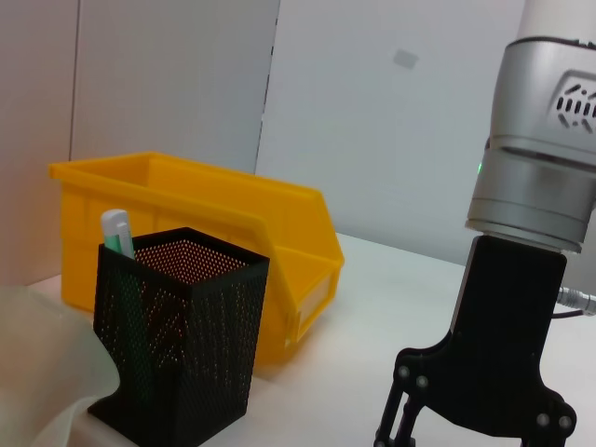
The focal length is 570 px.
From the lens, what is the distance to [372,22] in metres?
0.80

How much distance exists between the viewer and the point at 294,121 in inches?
33.78

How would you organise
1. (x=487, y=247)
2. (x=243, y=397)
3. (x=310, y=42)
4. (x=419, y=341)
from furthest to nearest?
(x=310, y=42), (x=419, y=341), (x=243, y=397), (x=487, y=247)

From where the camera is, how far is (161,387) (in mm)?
309

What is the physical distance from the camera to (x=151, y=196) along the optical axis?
16.36 inches

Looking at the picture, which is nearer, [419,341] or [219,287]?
[219,287]

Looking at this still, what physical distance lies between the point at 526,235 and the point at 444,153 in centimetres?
59.4

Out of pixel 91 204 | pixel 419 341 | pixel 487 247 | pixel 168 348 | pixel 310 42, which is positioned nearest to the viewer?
pixel 487 247

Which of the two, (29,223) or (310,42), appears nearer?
(29,223)

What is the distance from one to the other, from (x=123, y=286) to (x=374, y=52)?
1.971 feet

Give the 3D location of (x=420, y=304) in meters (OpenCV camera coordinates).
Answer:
(0.139, 0.086, 0.615)

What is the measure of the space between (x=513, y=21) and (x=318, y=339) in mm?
518

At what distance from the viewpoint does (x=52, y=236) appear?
51.9 centimetres

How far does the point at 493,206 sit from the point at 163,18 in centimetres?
46.3

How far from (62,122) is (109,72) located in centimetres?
7.2

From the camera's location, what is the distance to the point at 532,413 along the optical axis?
23.9 centimetres

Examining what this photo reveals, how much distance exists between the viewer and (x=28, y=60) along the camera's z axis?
45.0 cm

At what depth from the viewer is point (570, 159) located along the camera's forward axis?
0.22 m

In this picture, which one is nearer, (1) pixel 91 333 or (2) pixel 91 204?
(1) pixel 91 333

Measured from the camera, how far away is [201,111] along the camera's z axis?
704 mm

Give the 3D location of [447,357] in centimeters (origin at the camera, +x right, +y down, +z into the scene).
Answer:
(6.7, 5.6, 24.5)

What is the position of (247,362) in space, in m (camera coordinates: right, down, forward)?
(-0.028, 0.085, 0.355)

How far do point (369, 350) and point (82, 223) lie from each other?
10.18 inches
